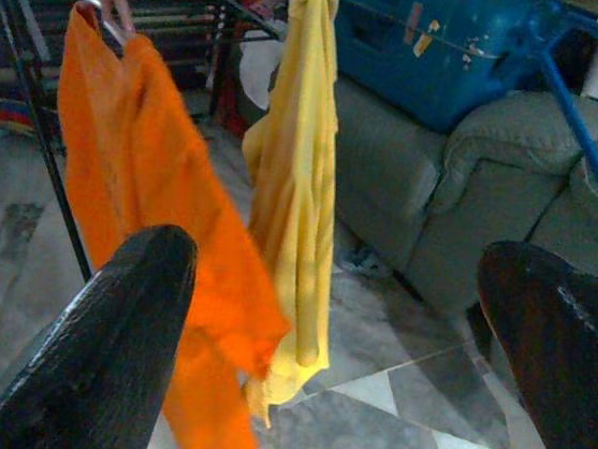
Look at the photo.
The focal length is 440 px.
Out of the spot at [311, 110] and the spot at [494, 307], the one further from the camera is the spot at [311, 110].
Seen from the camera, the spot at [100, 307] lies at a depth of 67 millimeters.
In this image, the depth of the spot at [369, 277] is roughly 1126 millimeters.
